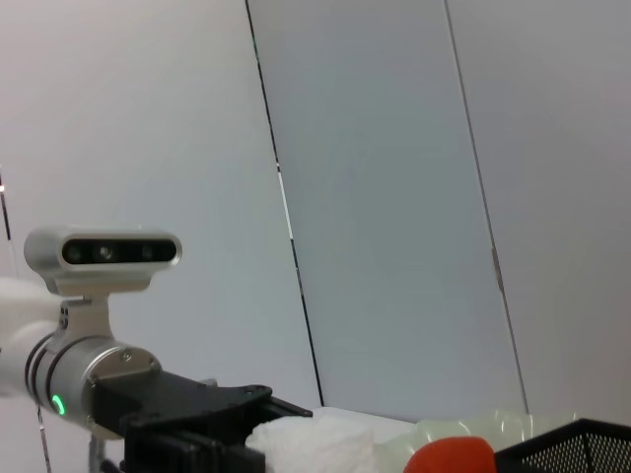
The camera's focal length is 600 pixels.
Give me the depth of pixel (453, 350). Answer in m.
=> 0.721
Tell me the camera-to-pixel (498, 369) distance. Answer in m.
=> 0.668
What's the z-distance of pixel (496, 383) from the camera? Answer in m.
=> 0.672
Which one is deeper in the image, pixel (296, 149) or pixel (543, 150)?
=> pixel (296, 149)
